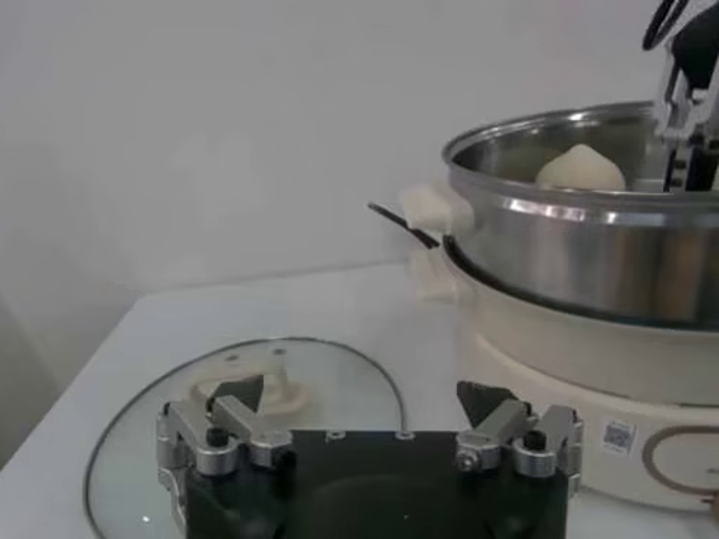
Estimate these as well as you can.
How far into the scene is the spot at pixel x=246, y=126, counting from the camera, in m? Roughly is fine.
0.62 meters

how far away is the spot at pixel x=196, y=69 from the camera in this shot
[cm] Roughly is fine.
59 centimeters

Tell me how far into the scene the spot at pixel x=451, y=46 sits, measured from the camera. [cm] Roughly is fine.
59 centimeters

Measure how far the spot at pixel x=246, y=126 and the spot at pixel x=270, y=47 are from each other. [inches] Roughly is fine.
4 inches

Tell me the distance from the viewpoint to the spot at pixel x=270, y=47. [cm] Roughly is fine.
58 centimeters

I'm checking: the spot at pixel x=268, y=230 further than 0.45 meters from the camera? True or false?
true

